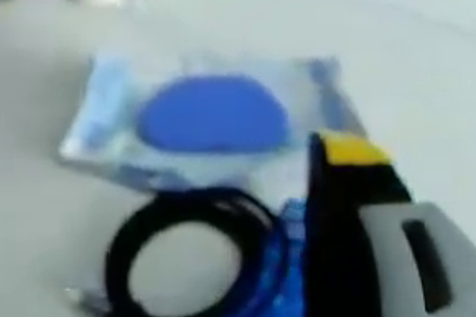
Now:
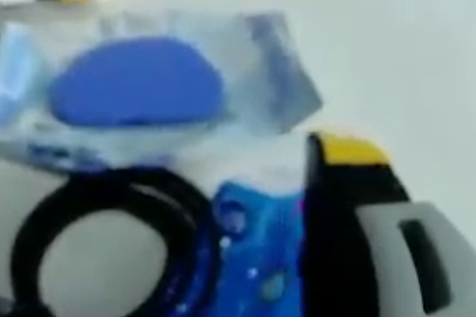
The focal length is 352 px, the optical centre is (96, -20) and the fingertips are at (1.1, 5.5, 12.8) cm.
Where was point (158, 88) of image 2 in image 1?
[234, 120]
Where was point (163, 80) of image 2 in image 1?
[237, 112]
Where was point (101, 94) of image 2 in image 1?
[183, 124]
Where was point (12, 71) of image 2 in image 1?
[103, 101]
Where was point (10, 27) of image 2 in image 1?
[98, 59]
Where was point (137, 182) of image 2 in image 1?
[216, 199]
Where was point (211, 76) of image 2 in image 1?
[277, 111]
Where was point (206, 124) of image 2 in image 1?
[274, 152]
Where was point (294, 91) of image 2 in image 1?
[345, 126]
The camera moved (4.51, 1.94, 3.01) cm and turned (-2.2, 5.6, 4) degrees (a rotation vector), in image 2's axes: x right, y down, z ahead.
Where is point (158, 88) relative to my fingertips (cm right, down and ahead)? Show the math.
Match in image 1: (234, 120)
Lens distortion: too large to triangulate
Estimated depth ≈ 20.7 cm
Right of the camera ≈ 3.8 cm
Down from the camera ≈ 6.6 cm
Offset = (right, down, depth) − fingertips = (3.8, 6.6, 20.7) − (1.1, 5.5, 12.8) = (2.7, 1.1, 7.9) cm
Between the fingers? no
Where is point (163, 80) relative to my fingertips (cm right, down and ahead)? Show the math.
Match in image 1: (237, 112)
Lens distortion: too large to triangulate
Estimated depth ≈ 21.1 cm
Right of the camera ≈ 4.2 cm
Down from the camera ≈ 6.2 cm
Offset = (right, down, depth) − fingertips = (4.2, 6.2, 21.1) − (1.1, 5.5, 12.8) = (3.1, 0.7, 8.3) cm
Between the fingers? no
